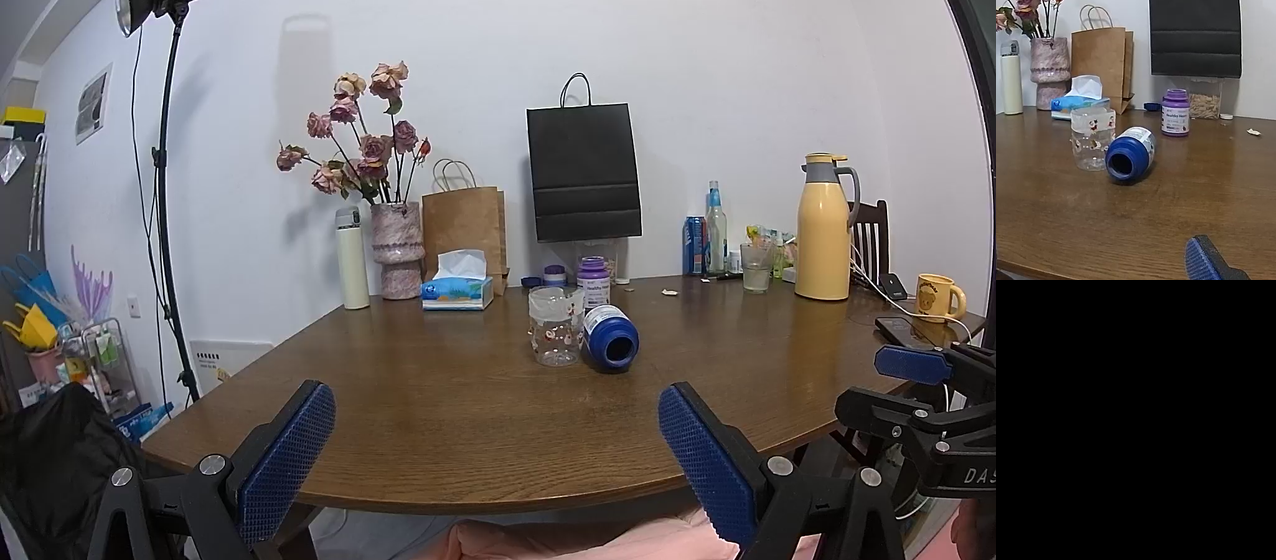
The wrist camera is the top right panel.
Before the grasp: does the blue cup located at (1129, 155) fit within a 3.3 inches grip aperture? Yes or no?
yes
